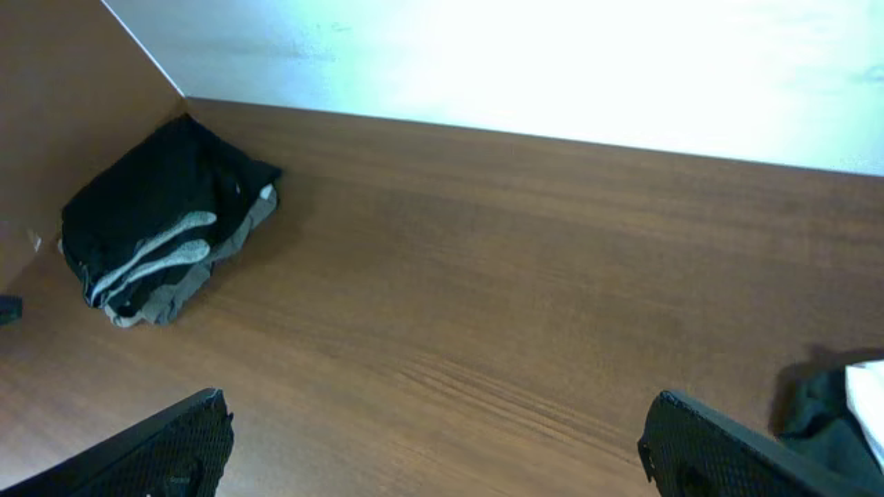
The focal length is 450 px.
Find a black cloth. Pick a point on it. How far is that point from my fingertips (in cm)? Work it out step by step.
Where the fingertips would meet: pixel (437, 411), depth ≈ 9.5 cm
Black cloth: pixel (185, 173), depth ≈ 67.0 cm
Forward = object depth − fingertip depth = 67.0 − 9.5 = 57.5 cm
Right of the fingertips ≈ -37.9 cm
Down from the fingertips ≈ -14.6 cm
Total distance = √(forward² + right² + down²) = √(57.5² + (-37.9)² + (-14.6)²) = 70.4 cm
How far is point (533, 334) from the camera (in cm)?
53.0
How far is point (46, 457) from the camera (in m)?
0.58
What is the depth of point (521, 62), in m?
0.60
